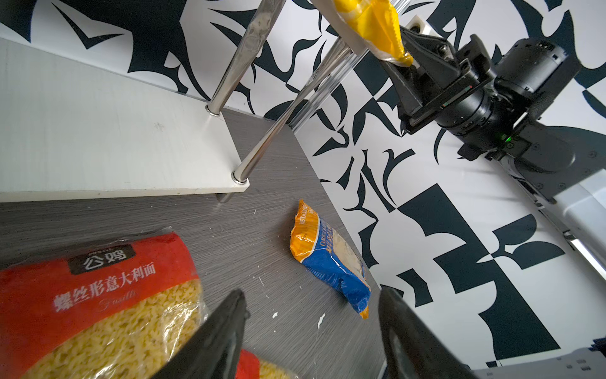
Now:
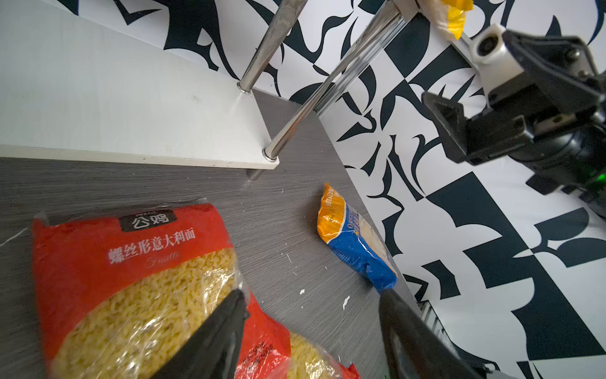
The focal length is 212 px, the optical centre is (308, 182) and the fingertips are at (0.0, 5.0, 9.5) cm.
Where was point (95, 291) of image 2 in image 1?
[37, 344]
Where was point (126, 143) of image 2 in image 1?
[78, 179]
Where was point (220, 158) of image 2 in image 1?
[185, 185]
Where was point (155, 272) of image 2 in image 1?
[108, 315]
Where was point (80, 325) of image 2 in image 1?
out of view
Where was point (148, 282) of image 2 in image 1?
[101, 327]
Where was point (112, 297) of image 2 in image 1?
[57, 348]
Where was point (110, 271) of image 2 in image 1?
[55, 320]
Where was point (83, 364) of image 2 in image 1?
out of view
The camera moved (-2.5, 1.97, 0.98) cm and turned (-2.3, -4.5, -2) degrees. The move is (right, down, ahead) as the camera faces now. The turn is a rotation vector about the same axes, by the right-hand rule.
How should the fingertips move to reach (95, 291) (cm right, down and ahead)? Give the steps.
Same point in image 1: (37, 344)
Lens distortion: small, but non-square pixels can throw off triangulation
Estimated depth ≈ 17.7 cm
Right of the camera ≈ -17.9 cm
Down from the camera ≈ 8.5 cm
Offset = (right, down, depth) - fingertips = (-17.9, 8.5, 17.7) - (0.0, 5.0, 9.5) = (-17.9, 3.5, 8.2) cm
Between the fingers? no
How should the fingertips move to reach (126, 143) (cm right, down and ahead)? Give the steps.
Same point in image 1: (78, 179)
Lens distortion: small, but non-square pixels can throw off triangulation
Estimated depth ≈ 23.5 cm
Right of the camera ≈ -20.3 cm
Down from the camera ≈ -4.1 cm
Offset = (right, down, depth) - fingertips = (-20.3, -4.1, 23.5) - (0.0, 5.0, 9.5) = (-20.3, -9.1, 14.0) cm
Between the fingers? no
